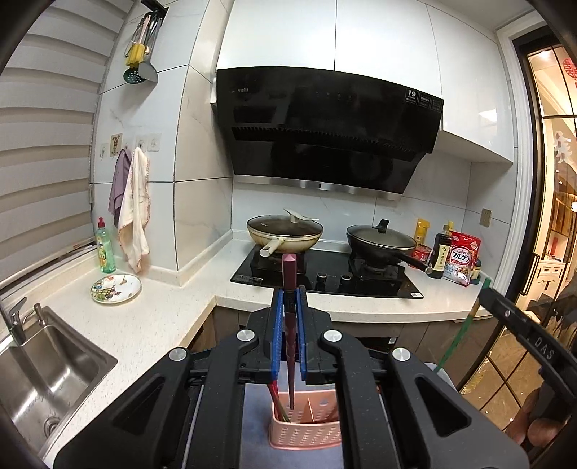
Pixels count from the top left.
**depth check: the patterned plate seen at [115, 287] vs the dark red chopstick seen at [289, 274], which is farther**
patterned plate

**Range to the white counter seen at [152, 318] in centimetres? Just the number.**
50.7

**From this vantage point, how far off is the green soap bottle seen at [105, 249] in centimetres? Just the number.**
64.7

